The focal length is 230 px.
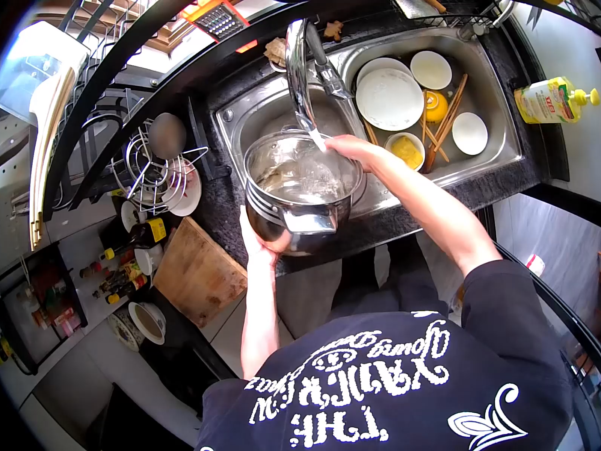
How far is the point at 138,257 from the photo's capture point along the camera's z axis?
69.6cm

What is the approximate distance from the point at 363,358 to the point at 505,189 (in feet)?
1.902

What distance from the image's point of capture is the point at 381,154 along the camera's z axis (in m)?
0.369

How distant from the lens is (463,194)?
1.565ft

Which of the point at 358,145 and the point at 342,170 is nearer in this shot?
the point at 358,145

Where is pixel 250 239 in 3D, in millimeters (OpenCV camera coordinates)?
(-107, 30, 492)

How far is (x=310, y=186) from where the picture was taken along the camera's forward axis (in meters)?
0.557

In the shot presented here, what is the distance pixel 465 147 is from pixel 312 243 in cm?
52.6

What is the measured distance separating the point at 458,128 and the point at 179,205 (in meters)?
0.881

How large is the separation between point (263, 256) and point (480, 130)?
71.0 centimetres

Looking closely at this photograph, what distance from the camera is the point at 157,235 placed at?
0.666 m

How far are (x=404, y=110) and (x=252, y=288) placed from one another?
632mm

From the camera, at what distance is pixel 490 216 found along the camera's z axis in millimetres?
1156

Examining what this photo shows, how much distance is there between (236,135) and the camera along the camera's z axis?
23.62 inches

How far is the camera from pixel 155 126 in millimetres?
521

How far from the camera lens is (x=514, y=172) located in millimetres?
413

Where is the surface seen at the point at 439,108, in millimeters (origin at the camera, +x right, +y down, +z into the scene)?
(405, -354, 535)

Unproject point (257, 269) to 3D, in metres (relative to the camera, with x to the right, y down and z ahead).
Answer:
(-0.093, 0.093, 0.486)

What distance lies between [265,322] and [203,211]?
40.4 cm
